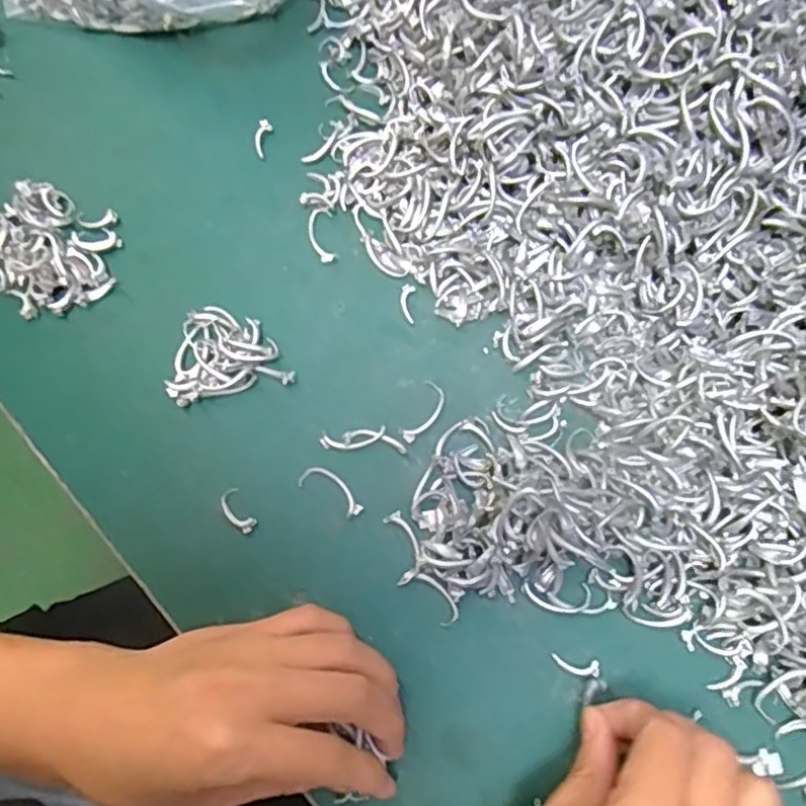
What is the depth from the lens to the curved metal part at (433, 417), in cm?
32.1
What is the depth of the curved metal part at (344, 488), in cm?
31.2
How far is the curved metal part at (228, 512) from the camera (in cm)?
30.9
